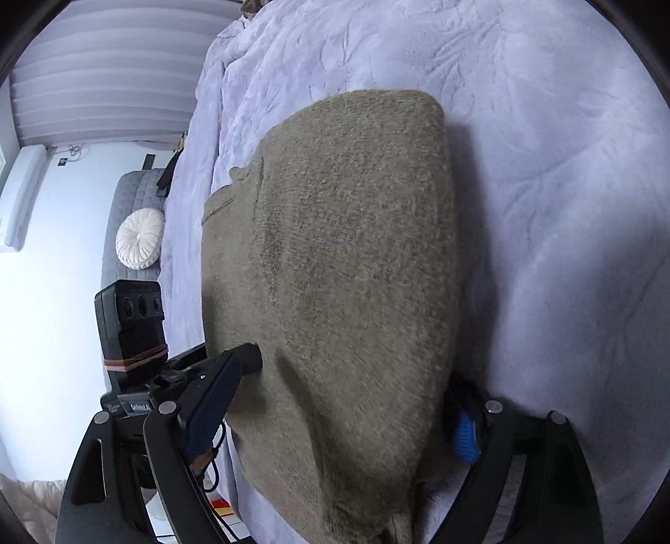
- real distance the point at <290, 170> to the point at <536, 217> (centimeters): 9.1
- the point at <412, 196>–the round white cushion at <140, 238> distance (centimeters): 146.6
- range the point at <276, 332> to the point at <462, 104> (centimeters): 12.3
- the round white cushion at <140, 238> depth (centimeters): 108.8
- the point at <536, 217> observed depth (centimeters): 5.4
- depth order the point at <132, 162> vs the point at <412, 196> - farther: point at <132, 162>
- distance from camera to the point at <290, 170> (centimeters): 9.9
